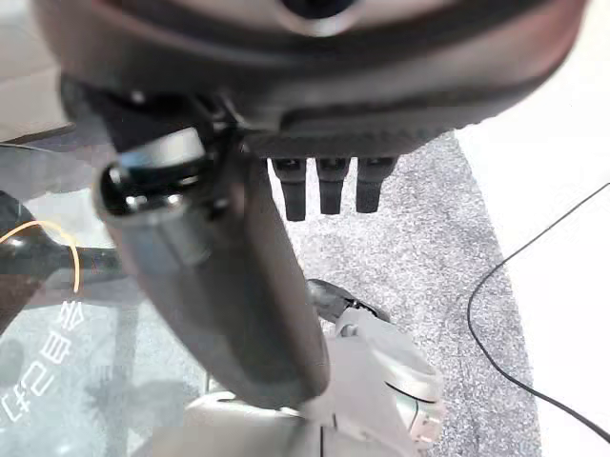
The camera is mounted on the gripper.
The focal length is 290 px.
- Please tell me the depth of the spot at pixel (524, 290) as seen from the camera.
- ~525 mm.
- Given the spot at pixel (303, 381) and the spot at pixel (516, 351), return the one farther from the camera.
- The spot at pixel (516, 351).
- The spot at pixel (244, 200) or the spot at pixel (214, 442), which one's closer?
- The spot at pixel (244, 200).
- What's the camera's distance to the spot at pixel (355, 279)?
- ~564 mm.
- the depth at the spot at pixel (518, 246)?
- ~541 mm.
